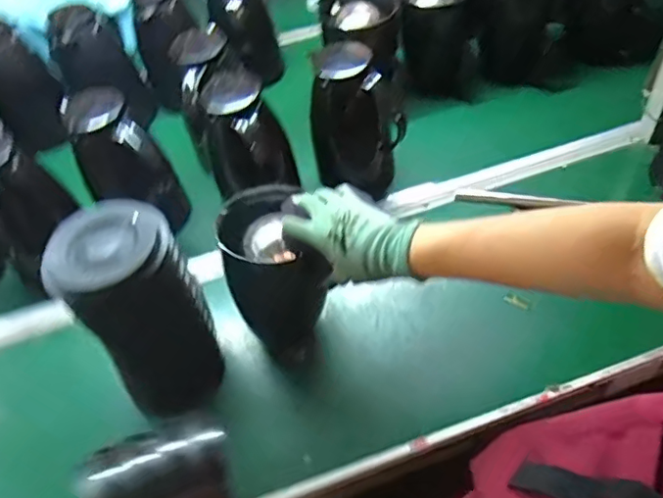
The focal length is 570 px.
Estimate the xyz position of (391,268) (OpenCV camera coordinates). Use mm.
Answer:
(59, 19, 552)

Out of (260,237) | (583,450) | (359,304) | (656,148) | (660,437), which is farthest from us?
(656,148)

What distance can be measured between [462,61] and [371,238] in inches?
24.30

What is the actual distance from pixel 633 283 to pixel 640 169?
572 millimetres

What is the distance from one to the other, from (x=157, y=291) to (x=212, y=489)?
34.8 cm

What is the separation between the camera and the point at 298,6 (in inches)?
52.73

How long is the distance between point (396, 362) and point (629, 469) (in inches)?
12.61

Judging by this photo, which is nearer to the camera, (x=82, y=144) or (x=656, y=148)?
(x=82, y=144)

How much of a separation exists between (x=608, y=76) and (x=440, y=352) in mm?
594

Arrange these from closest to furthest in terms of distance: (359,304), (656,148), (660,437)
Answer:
(660,437), (359,304), (656,148)

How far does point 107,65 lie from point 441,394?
0.806m

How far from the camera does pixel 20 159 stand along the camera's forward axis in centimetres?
78.6

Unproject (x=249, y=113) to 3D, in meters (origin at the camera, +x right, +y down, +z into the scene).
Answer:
(-0.106, -0.177, 0.749)

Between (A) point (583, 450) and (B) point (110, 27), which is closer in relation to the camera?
(A) point (583, 450)

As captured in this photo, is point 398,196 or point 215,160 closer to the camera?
point 215,160

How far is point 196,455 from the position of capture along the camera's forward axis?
0.390 m

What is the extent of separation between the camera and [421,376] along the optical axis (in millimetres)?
750

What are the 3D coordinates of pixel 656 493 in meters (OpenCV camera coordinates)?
(0.268, 0.202, 0.450)

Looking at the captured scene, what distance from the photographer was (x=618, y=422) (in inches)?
21.00

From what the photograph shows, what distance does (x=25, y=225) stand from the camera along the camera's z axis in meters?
0.820

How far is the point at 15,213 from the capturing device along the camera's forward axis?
2.664 ft

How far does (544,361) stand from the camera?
2.408 feet

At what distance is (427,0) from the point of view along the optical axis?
3.116ft
